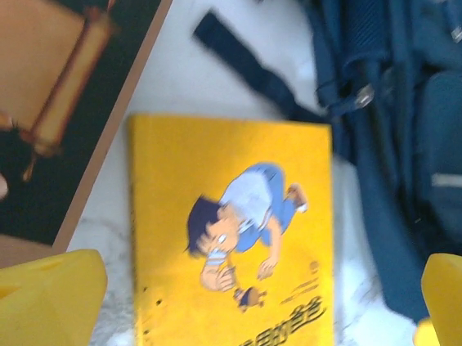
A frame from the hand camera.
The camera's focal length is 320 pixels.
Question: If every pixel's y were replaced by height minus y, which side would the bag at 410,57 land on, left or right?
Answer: right

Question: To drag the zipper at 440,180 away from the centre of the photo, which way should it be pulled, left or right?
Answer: right

